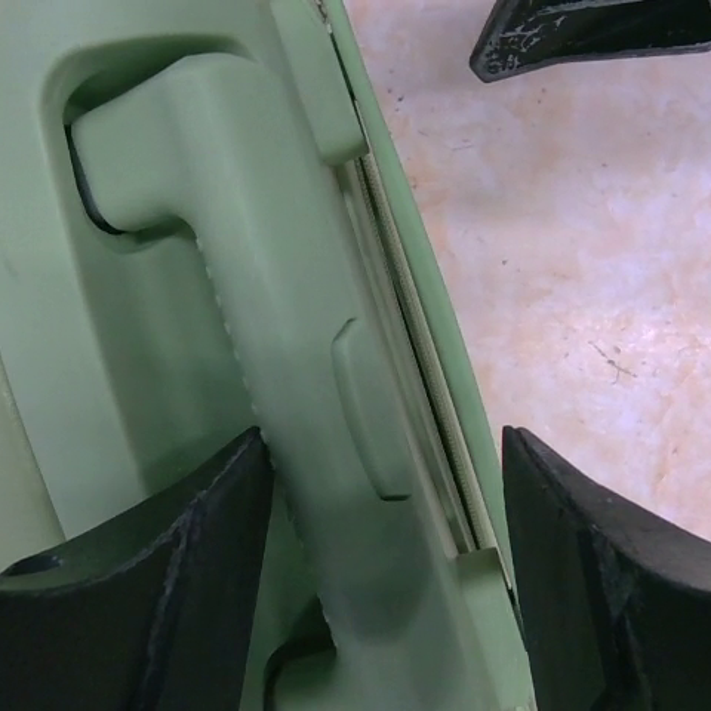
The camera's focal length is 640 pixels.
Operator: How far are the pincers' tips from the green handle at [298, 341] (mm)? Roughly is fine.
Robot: 34 mm
